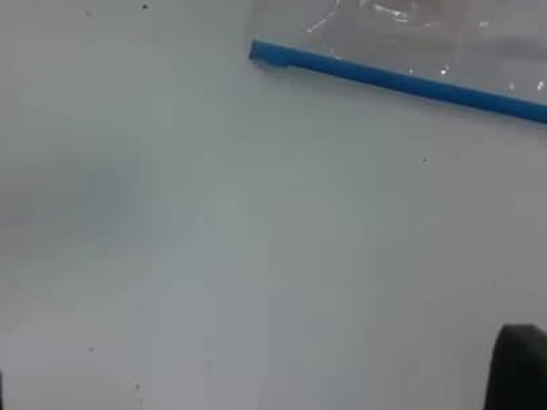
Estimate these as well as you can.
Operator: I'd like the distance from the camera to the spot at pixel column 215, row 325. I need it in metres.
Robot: 0.395 metres
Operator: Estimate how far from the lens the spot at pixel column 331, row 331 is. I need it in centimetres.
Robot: 40.2 centimetres
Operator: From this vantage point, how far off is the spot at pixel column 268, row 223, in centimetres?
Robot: 41.5 centimetres
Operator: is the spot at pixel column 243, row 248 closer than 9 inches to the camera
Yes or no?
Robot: no
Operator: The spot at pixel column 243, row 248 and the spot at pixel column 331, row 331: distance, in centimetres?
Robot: 5.9 centimetres
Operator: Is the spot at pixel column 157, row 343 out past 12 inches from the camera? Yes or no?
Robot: yes
